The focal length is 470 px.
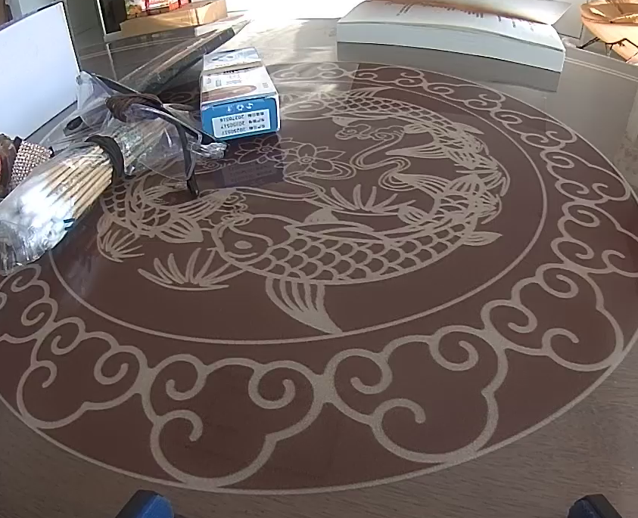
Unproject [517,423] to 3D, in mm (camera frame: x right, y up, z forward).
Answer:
(56, -45, 118)

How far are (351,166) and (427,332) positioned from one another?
0.350 feet

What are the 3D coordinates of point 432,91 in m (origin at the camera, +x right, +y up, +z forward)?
(0.074, 0.118, 0.302)

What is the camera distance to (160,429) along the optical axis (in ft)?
0.41

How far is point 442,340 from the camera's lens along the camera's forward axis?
142mm

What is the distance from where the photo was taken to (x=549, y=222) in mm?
186

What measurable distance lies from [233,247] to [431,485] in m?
0.12

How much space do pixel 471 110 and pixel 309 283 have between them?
0.597 feet

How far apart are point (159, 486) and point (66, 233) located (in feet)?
0.44

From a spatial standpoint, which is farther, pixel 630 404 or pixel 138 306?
pixel 138 306

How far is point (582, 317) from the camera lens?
14.5cm

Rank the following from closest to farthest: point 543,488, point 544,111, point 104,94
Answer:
1. point 543,488
2. point 104,94
3. point 544,111

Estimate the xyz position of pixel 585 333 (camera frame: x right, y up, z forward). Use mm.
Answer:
(91, -22, 140)

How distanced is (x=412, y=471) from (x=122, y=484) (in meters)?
0.08

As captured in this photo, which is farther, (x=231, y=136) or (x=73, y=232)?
(x=231, y=136)

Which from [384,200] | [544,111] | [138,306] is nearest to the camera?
[138,306]

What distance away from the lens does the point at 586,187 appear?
21.0cm

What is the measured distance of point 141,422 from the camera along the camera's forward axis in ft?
0.42

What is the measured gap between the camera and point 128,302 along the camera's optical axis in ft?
0.55

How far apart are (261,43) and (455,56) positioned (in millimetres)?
186

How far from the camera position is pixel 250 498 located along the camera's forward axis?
0.11 meters

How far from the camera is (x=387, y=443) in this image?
11.7 centimetres

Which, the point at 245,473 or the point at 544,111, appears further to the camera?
the point at 544,111
